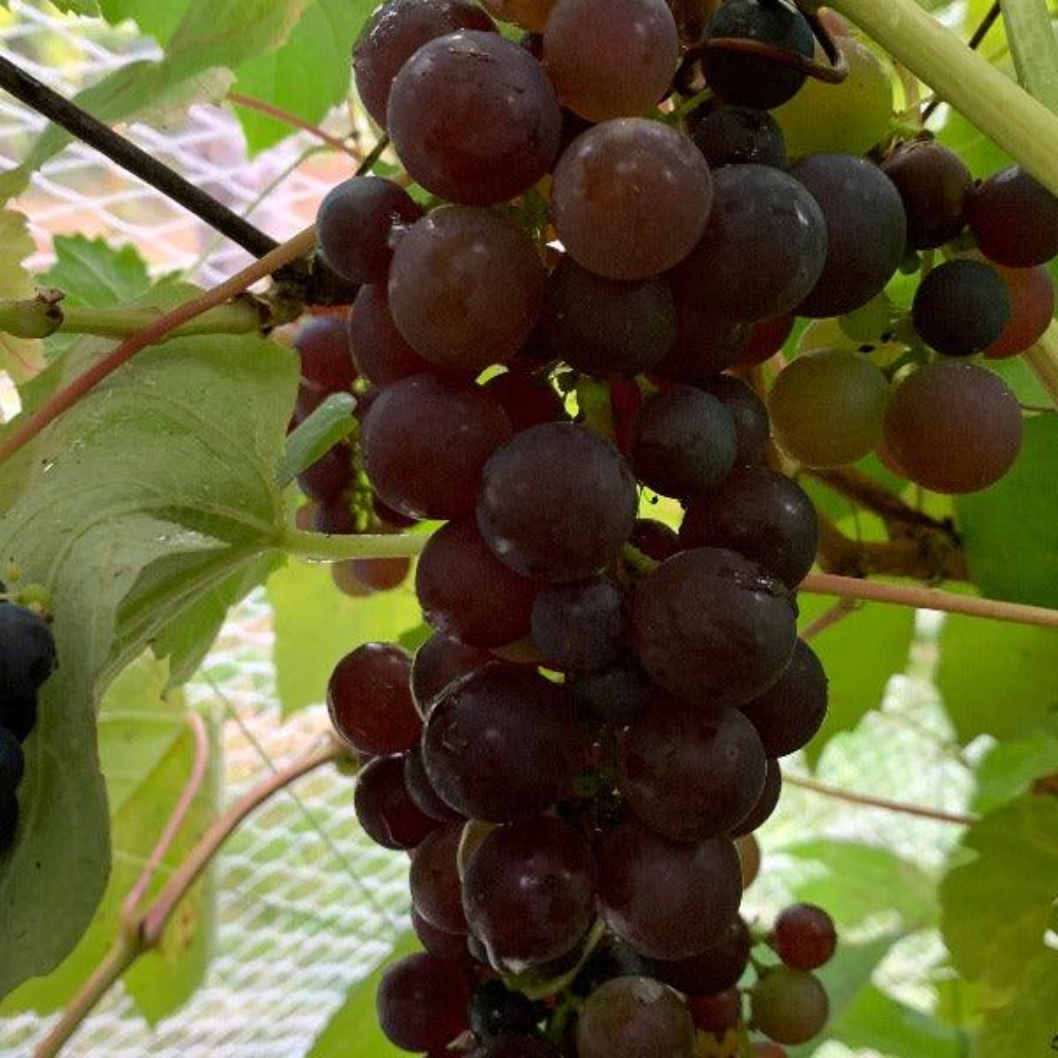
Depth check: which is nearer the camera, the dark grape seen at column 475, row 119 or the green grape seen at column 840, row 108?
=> The nearer one is the dark grape.
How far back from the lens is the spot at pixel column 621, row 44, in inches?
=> Its depth is about 8.8 inches.
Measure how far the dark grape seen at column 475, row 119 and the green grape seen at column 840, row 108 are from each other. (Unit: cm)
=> 5.7 centimetres or so.
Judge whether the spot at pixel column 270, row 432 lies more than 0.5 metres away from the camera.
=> no
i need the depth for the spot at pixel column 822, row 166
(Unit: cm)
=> Looks like 24.0 centimetres.
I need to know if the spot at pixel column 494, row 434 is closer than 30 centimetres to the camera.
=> yes
